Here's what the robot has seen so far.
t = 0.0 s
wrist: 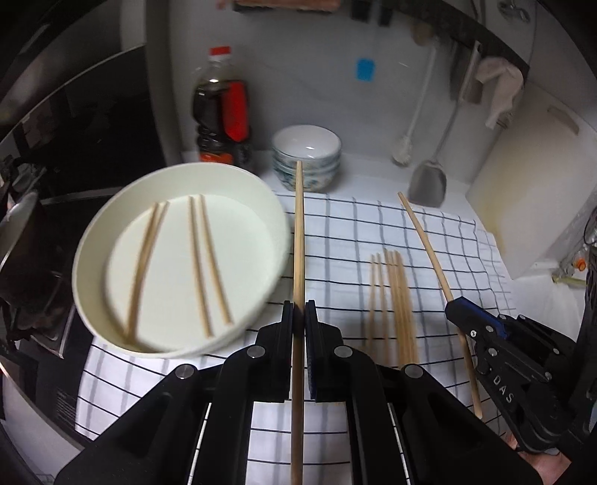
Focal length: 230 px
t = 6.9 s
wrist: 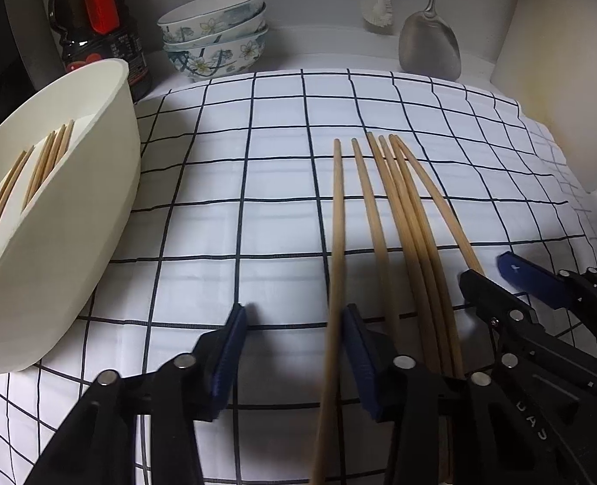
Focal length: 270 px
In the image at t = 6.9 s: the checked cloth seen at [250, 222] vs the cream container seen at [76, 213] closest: cream container
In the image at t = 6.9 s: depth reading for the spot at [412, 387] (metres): 0.06
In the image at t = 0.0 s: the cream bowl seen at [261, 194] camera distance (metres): 0.30
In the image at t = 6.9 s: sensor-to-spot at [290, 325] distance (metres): 0.13
